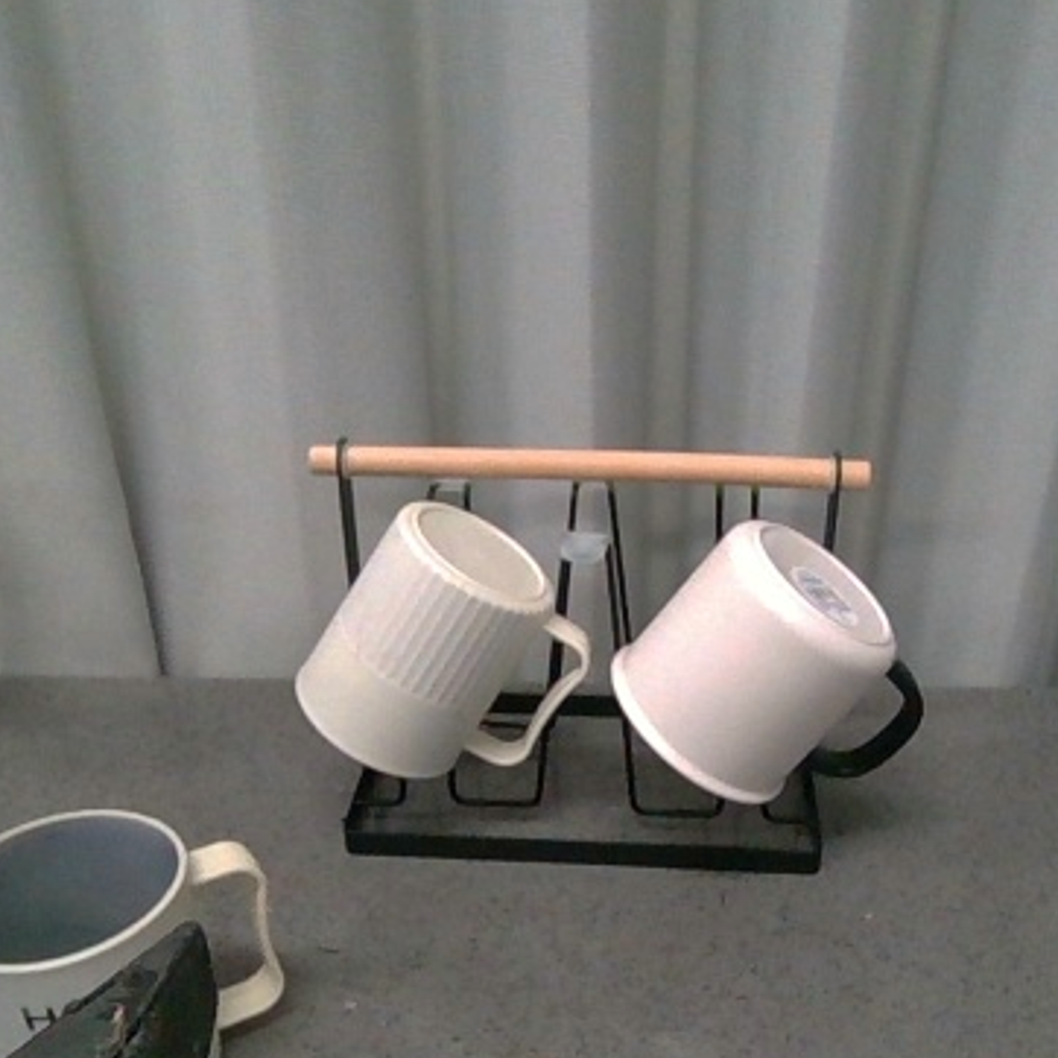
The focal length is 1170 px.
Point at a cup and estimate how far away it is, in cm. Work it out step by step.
Pixel: (445, 606)
Edge pixels: (377, 770), (521, 546)
Size in pixels = √((521 − 377)² + (770 − 546)²) = 266 px
True size ≈ 11.6 cm
Depth = focal length × true size / size in pixels = 1170 × 11.6 / 266 = 51.0 cm
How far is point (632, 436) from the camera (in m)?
0.649
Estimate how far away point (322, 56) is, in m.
0.531
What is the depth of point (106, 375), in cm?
62.8
